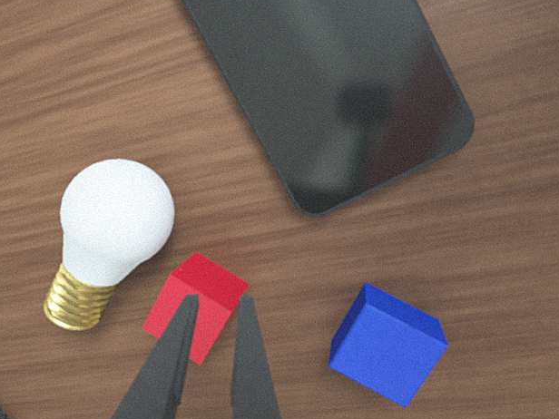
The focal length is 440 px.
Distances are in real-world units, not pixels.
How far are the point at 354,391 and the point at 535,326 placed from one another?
0.268 ft

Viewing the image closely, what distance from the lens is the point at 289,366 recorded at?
8.20 inches

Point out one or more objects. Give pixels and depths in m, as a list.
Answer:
- bulb (106, 237): 0.161 m
- block (387, 345): 0.173 m
- phone (335, 85): 0.169 m
- cube (212, 299): 0.175 m

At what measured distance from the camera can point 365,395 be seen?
0.20m

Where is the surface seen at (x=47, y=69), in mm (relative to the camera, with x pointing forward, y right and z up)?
(197, -106, 64)

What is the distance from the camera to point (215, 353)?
0.21 metres

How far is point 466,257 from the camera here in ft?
0.60

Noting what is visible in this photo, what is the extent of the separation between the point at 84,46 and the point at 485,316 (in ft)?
0.68

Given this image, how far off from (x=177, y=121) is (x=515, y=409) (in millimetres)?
192

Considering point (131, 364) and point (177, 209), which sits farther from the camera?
point (131, 364)

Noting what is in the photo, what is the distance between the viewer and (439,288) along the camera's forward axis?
18.7 cm

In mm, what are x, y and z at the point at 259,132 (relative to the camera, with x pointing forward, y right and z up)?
(178, -8, 31)

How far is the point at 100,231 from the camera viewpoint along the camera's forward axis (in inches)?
6.30

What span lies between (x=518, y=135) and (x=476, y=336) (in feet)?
0.28

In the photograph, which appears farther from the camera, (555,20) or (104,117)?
(104,117)

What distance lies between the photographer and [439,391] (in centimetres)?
19.8

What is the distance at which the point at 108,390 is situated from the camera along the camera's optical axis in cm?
23.0
